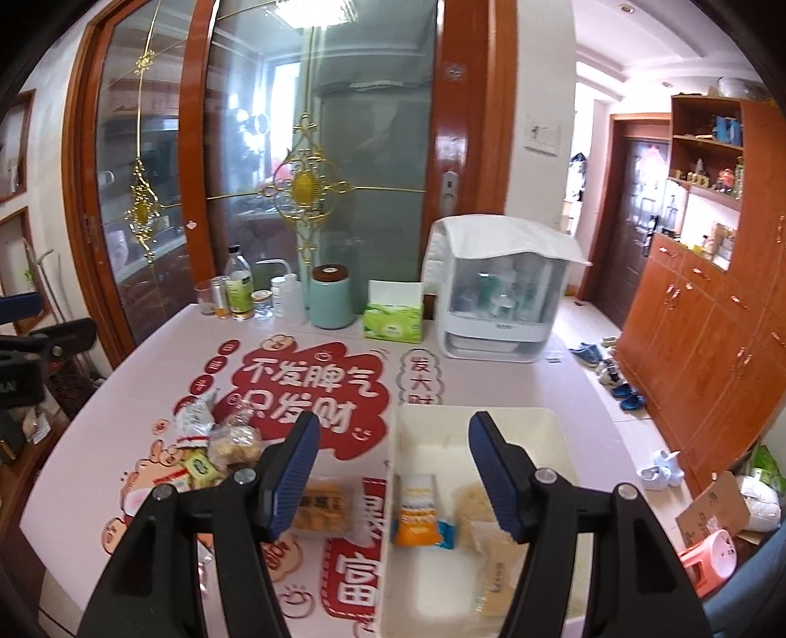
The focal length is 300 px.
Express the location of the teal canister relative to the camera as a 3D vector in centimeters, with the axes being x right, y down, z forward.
[-14.8, -9.6, 66.5]

